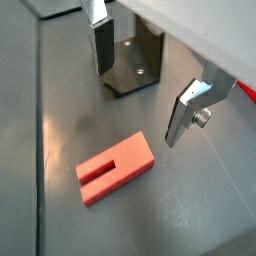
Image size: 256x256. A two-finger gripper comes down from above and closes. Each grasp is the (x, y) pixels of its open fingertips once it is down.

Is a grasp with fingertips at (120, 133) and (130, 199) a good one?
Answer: Yes

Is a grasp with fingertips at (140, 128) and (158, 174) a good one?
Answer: No

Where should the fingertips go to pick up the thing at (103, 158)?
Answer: [[108, 145], [125, 195]]

